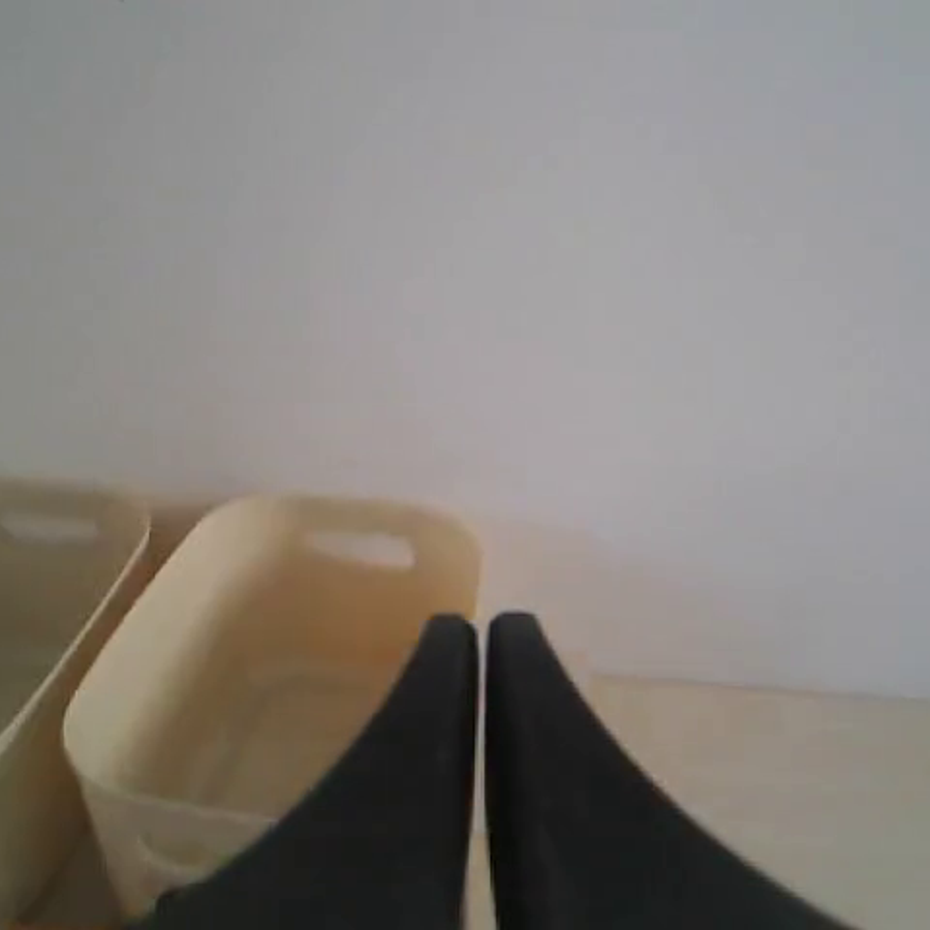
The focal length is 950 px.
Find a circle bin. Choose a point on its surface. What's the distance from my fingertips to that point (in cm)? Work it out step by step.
Where the fingertips would meet: at (489, 679), depth ≈ 12.0 cm
Circle bin: at (274, 630), depth ≈ 65.8 cm
Ahead = object depth − fingertip depth = 65.8 − 12.0 = 53.8 cm
Right of the fingertips ≈ -15.0 cm
Down from the fingertips ≈ 10.9 cm
Straight-line distance = √(ahead² + right² + down²) = √(53.8² + (-15.0)² + 10.9²) = 56.9 cm
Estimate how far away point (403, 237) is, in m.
0.53
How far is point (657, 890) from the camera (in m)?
0.06
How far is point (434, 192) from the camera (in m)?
0.51
